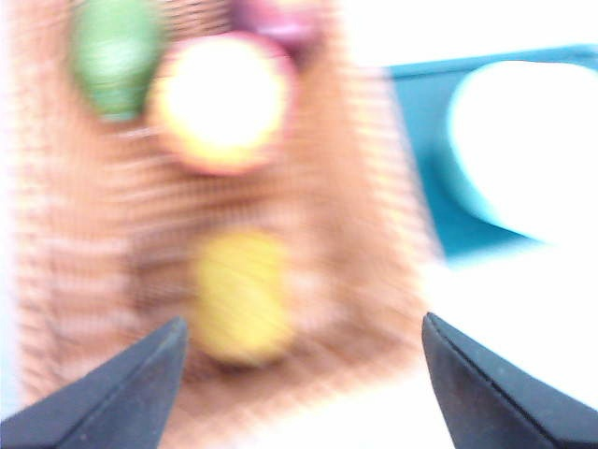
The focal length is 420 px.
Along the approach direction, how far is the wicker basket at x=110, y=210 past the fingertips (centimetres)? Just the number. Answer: 14.6
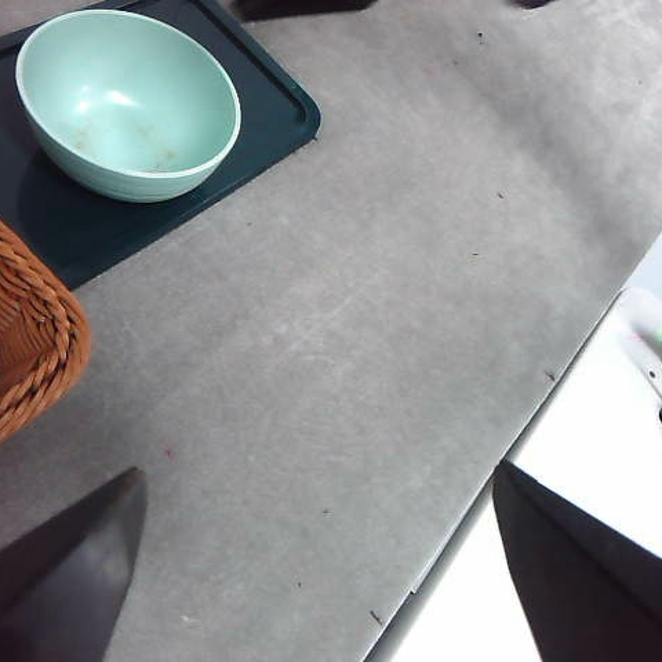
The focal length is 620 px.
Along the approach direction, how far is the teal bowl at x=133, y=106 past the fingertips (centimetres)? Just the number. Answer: 33.1
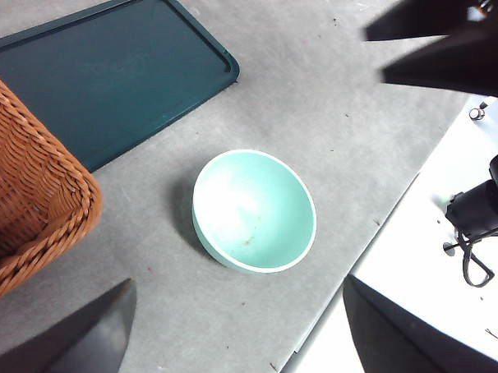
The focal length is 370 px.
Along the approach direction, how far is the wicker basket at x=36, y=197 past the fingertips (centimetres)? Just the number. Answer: 18.1
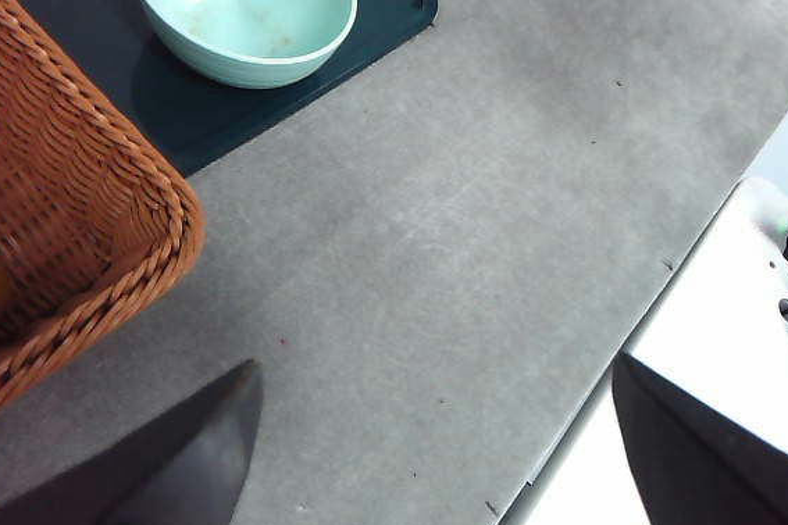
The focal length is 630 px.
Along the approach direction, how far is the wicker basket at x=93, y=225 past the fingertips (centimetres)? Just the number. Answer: 18.2
